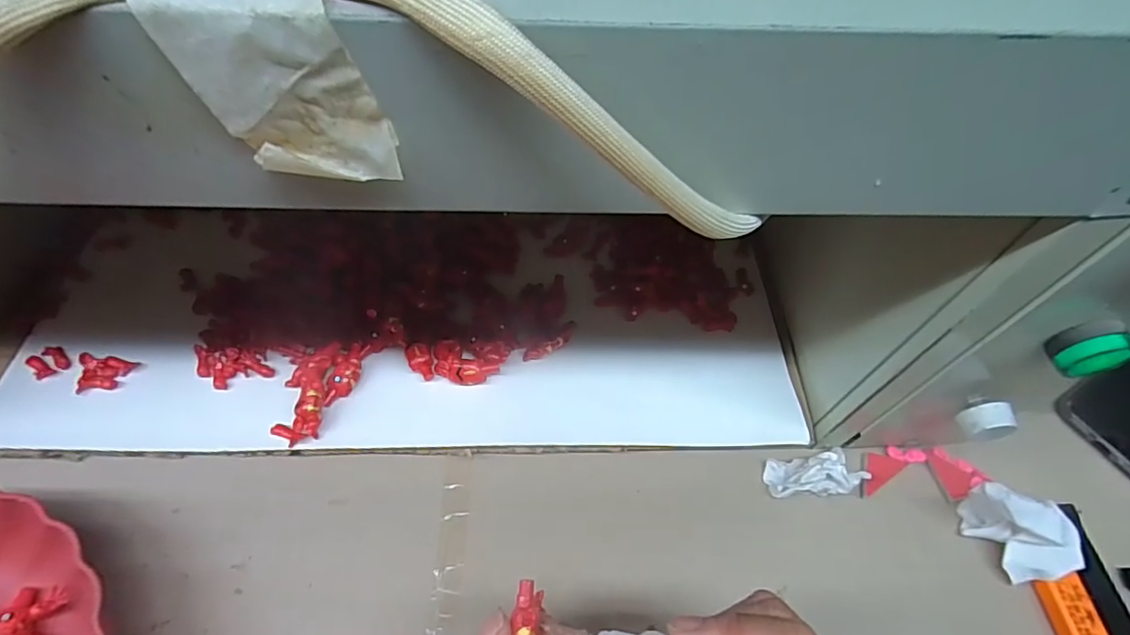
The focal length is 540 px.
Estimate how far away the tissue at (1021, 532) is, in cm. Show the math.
Endpoints: (974, 487), (1066, 575)
Physical size ≈ 7.4 cm
Size in the image = √((1066 - 974)² + (575 - 487)²) = 127 px
Depth = focal length · physical size / size in the image = 540 · 7.4 / 127 = 31.5 cm
